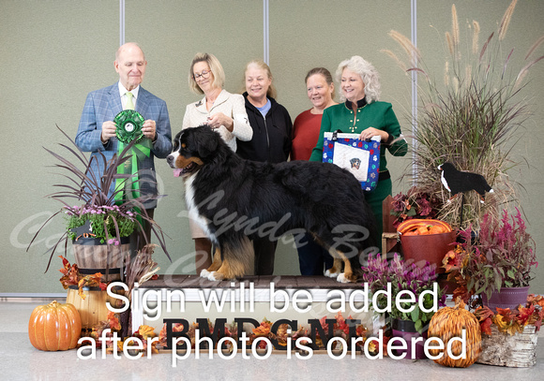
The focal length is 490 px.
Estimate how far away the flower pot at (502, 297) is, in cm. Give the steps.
Opposite edges: (482, 299), (528, 295)
Actual size ~ 22.0 cm
Size in pixels = sqrt((528 - 482)**2 + (299 - 295)**2) = 46 px
Depth = focal length * actual size / size in pixels = 490 * 22.0 / 46 = 234.3 cm
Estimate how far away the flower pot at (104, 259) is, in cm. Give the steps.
Opposite edges: (72, 248), (129, 248)
Actual size ~ 31.7 cm
Size in pixels = 129 - 72 = 57 px
Depth = focal length * actual size / size in pixels = 490 * 31.7 / 57 = 272.5 cm
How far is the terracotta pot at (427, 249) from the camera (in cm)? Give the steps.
Opposite edges: (400, 239), (455, 239)
Actual size ~ 28.1 cm
Size in pixels = 455 - 400 = 55 px
Depth = focal length * actual size / size in pixels = 490 * 28.1 / 55 = 250.3 cm
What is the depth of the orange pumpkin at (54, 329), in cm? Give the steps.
Opposite edges: (28, 326), (81, 325)
Actual size ~ 28.1 cm
Size in pixels = sqrt((81 - 28)**2 + (326 - 325)**2) = 53 px
Depth = focal length * actual size / size in pixels = 490 * 28.1 / 53 = 259.8 cm
